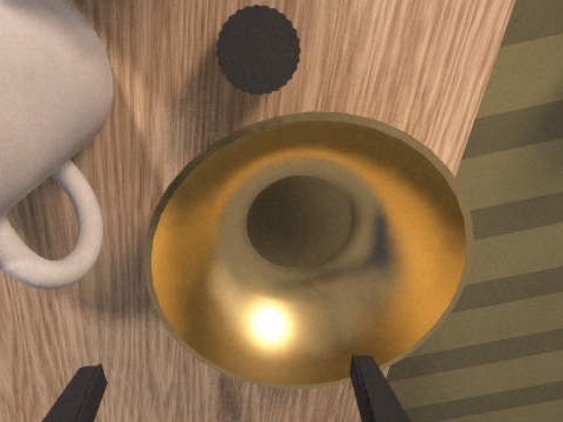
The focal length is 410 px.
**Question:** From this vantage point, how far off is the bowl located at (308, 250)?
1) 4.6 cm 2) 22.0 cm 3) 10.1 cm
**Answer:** 2

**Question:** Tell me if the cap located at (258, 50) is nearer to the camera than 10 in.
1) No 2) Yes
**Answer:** 2

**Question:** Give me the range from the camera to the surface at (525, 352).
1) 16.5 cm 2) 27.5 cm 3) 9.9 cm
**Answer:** 2

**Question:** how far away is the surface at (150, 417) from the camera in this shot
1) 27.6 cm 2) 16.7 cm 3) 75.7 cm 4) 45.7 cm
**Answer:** 1

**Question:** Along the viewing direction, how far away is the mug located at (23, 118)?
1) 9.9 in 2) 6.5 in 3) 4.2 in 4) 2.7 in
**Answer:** 3

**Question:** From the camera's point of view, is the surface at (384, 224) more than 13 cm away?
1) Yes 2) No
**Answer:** 1

